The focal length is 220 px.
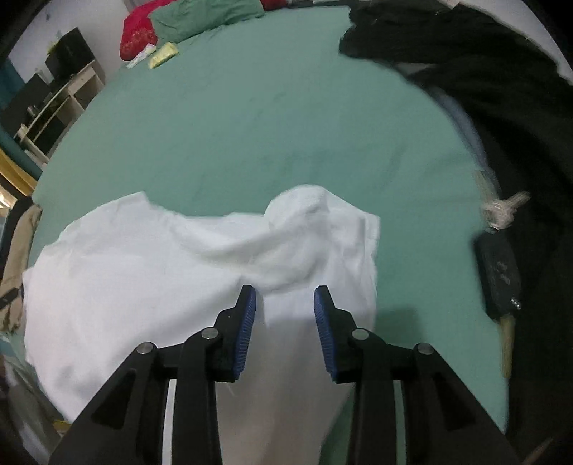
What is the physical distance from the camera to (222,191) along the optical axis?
0.572ft

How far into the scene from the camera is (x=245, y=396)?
11.0 cm

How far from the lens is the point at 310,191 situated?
153mm

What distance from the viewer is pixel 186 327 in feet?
0.429

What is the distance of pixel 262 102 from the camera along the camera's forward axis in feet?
0.723

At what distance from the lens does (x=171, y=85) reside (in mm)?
321

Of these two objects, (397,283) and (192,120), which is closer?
(397,283)

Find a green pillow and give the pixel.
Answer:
(200, 17)

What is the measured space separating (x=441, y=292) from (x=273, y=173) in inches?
5.99

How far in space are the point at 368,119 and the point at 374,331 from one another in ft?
0.600

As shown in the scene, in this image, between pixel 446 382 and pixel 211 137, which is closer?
pixel 446 382

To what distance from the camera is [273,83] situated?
0.236 metres

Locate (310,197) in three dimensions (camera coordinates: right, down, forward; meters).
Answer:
(0.017, -0.027, 0.150)

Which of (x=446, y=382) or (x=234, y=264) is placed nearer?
(x=446, y=382)

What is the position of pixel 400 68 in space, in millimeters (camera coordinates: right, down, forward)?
(148, -217, 194)

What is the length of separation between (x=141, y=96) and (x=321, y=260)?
52.7cm

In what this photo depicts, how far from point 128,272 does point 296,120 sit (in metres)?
0.211

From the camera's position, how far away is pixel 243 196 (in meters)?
0.168
